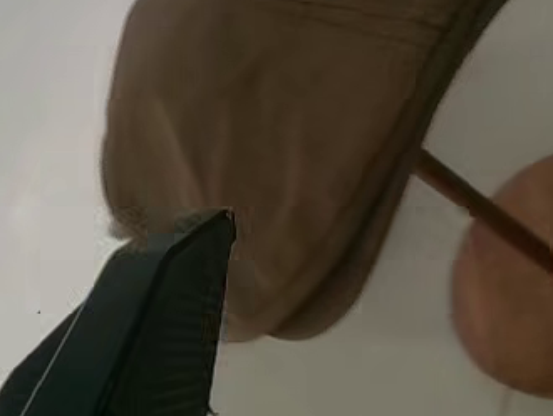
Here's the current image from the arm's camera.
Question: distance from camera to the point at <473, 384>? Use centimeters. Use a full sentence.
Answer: The point at <473, 384> appears at a camera distance of 34.6 cm.

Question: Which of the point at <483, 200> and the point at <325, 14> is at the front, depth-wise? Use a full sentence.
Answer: Looking at the point at <483, 200> and the point at <325, 14>, the camera sits closer to the point at <325, 14>.

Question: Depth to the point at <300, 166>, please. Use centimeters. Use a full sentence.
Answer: The point at <300, 166> lies at roughly 17.7 cm from the camera.

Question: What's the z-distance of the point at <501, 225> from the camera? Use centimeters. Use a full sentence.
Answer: The depth of the point at <501, 225> is 31.2 cm.

